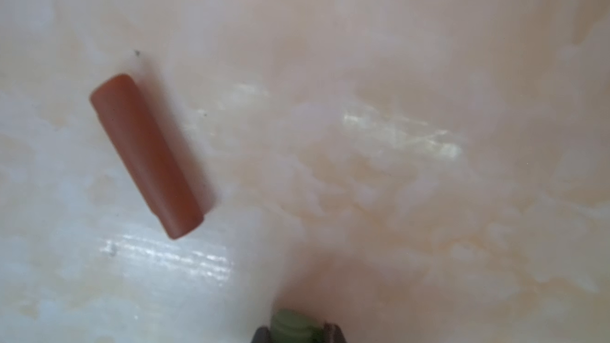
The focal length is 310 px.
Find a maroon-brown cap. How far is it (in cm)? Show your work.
Pixel: (127, 118)
Edge pixels: (126, 167), (168, 145)
Apparent size = √((168 − 126)² + (167 − 145)²) = 47 px
True size ≈ 1.3 cm
Distance from the camera = focal length × true size / apparent size = 310 × 1.3 / 47 = 8.6 cm
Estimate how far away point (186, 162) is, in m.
0.092
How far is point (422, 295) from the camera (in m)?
0.098
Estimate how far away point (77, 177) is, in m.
0.094
